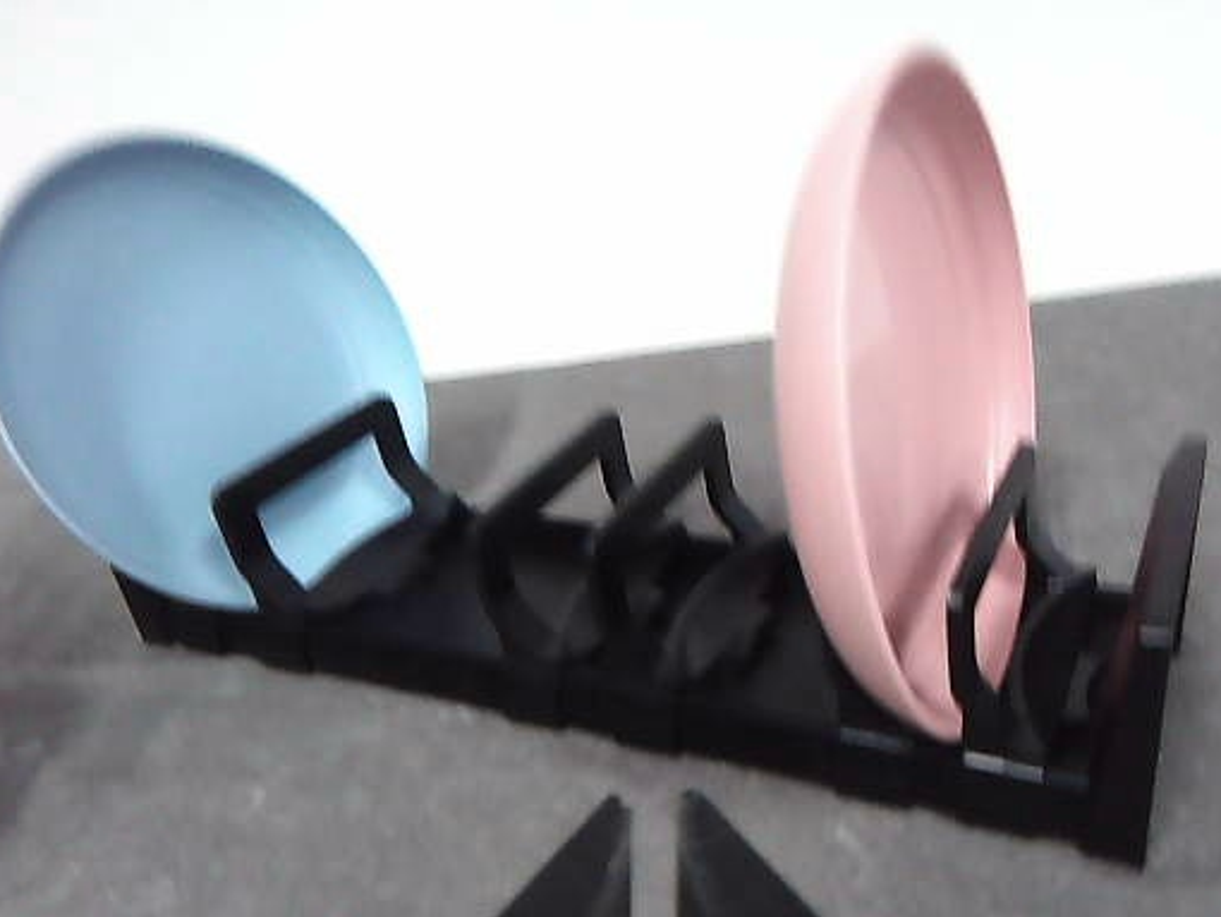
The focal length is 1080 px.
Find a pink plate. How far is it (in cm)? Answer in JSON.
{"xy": [903, 348], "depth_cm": 34.8}
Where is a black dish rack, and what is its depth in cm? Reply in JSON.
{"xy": [633, 628], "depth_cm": 37.1}
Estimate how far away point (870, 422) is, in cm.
33.3
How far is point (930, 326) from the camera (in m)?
0.358
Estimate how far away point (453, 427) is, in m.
0.645
